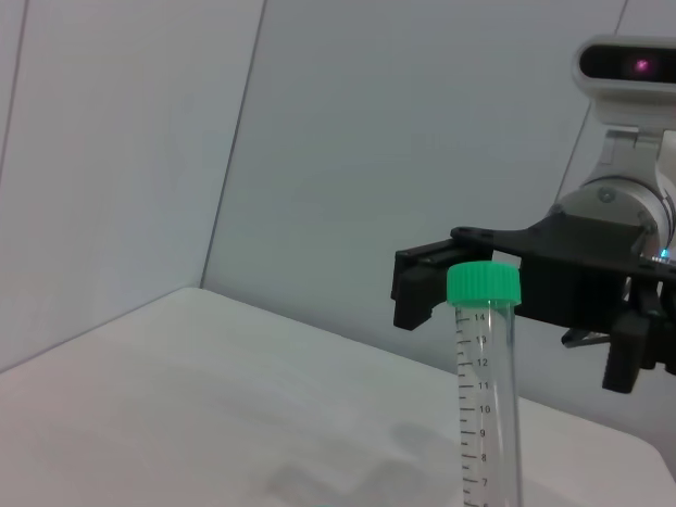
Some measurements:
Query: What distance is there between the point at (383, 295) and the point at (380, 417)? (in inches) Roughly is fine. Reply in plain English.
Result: approx 8 inches
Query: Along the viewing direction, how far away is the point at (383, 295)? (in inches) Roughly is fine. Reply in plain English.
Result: About 31 inches.
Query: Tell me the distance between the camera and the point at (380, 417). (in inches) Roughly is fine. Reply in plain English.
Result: Its depth is about 25 inches.
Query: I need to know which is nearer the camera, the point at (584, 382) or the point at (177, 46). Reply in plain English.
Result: the point at (177, 46)
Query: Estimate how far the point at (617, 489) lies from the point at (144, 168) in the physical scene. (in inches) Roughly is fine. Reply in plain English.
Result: It comes to 21 inches.
